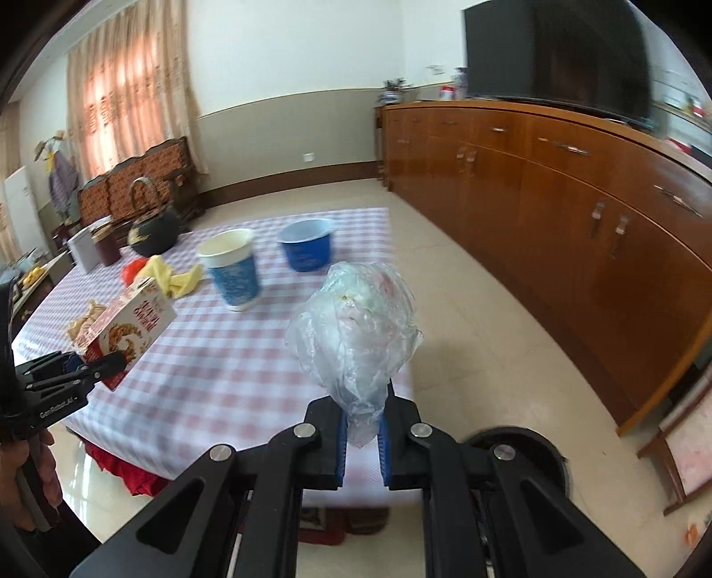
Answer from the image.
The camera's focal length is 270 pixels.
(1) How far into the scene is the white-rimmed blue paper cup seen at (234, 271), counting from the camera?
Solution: 28.1 cm
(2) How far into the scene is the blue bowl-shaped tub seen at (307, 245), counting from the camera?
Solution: 34.5 cm
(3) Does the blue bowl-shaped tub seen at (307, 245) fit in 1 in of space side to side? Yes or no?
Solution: no
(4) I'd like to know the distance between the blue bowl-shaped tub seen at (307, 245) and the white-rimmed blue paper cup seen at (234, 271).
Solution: 10.5 cm
